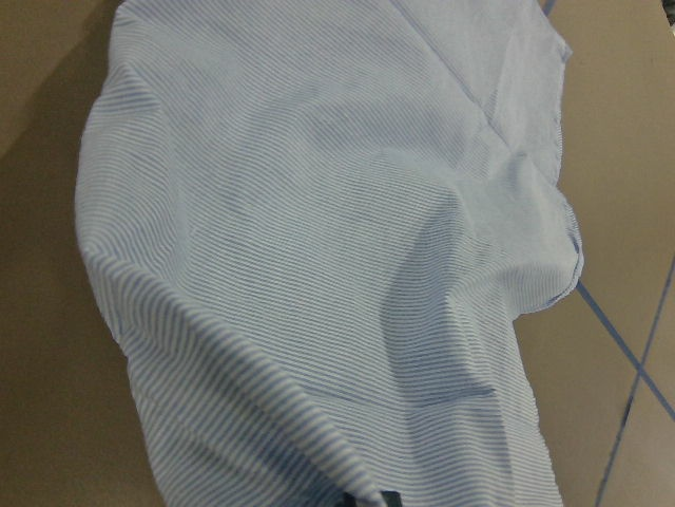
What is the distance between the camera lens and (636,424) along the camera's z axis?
1.933 feet

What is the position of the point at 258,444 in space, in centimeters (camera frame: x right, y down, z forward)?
(-2.8, 6.6, 17.4)

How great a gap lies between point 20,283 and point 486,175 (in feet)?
0.981

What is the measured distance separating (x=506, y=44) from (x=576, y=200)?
187 millimetres

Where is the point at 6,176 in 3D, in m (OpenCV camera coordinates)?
(-0.146, -0.035, 0.215)

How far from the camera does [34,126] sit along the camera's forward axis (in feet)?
0.725

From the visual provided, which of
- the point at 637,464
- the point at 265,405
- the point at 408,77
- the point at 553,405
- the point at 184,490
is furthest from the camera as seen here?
the point at 637,464

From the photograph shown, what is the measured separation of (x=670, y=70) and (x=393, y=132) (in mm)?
550

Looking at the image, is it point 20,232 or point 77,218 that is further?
point 20,232

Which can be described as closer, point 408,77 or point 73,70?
point 73,70

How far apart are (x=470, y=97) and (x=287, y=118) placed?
160 millimetres

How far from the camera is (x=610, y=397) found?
0.548 meters

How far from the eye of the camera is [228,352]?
167mm

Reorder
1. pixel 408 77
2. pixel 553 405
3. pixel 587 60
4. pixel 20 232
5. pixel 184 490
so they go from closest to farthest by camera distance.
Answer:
pixel 184 490 < pixel 20 232 < pixel 408 77 < pixel 553 405 < pixel 587 60

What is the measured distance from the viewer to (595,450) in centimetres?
53.2

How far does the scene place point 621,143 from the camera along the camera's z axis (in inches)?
21.94

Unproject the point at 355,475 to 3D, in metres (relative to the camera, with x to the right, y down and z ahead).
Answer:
(0.006, 0.069, 0.154)

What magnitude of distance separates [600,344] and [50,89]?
54.7cm

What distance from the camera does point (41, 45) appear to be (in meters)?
0.222

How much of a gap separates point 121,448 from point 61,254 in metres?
0.101

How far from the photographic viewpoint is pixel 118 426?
0.245 metres

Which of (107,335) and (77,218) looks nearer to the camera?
(77,218)

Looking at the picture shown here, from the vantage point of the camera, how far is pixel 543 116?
44.4cm
